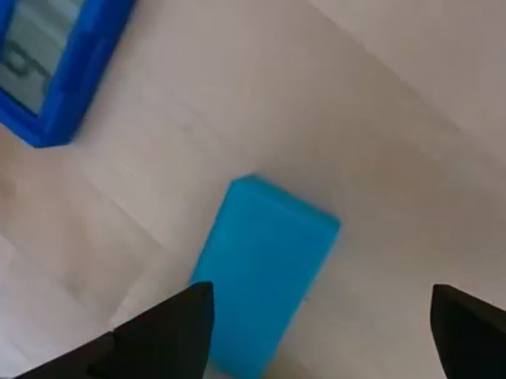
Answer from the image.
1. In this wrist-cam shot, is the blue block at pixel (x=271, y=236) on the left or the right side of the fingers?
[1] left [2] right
[1]
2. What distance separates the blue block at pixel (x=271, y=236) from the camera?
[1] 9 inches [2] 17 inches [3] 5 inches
[3]
